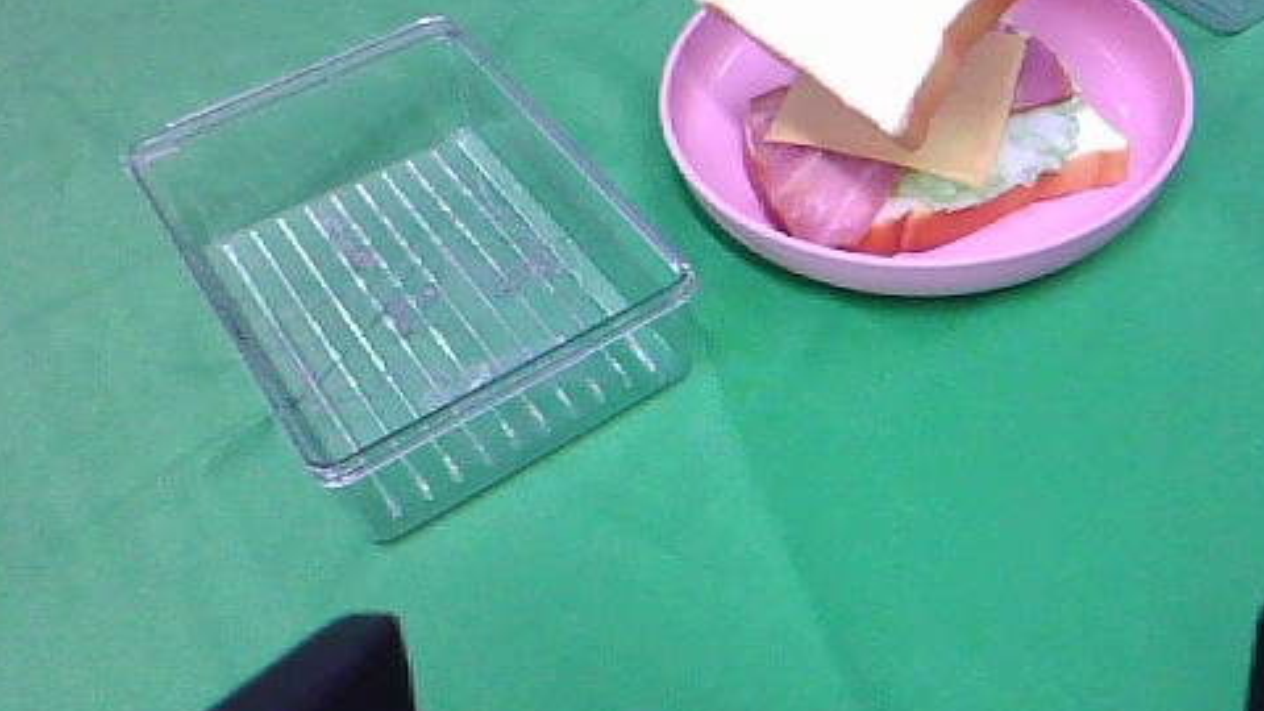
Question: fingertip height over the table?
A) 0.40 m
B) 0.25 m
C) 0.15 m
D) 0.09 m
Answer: B) 0.25 m

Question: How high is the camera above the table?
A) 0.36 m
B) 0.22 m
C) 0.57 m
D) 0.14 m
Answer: A) 0.36 m

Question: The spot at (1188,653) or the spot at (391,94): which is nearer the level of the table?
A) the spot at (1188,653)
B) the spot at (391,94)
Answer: A) the spot at (1188,653)

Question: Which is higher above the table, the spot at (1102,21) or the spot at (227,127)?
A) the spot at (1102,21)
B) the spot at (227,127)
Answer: B) the spot at (227,127)

